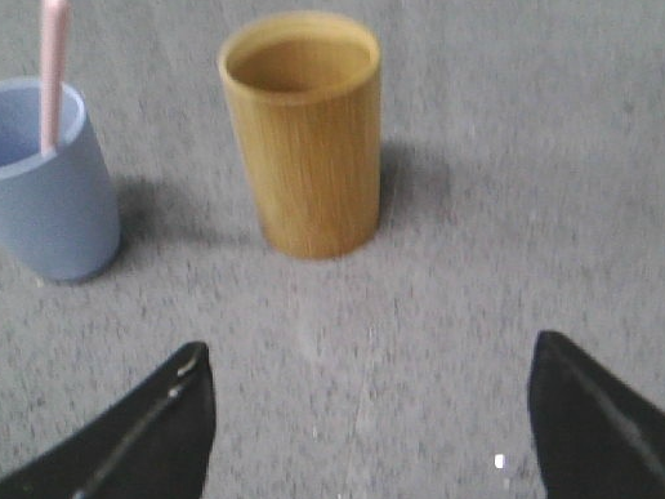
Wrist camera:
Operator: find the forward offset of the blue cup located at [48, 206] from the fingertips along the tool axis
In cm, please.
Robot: 20.7 cm.
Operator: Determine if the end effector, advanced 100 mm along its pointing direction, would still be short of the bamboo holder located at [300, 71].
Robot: Yes.
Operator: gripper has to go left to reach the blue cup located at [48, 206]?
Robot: Yes.
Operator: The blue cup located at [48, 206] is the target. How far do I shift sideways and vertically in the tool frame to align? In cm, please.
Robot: Left: 16.8 cm, down: 4.2 cm.
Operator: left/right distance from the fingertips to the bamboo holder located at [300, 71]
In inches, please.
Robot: Left: 1.7 in.
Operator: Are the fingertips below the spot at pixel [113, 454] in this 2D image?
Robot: No.
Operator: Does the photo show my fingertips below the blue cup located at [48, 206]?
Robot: Yes.
